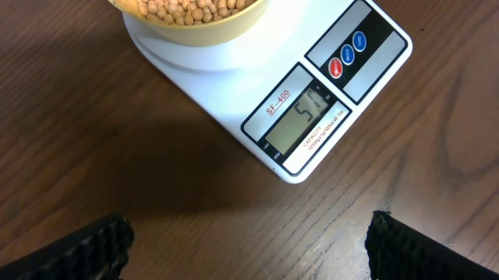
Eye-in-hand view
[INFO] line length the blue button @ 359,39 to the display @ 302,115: 7.6 centimetres
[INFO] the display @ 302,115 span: 5.1 centimetres
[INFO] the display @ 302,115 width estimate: 1.9 centimetres
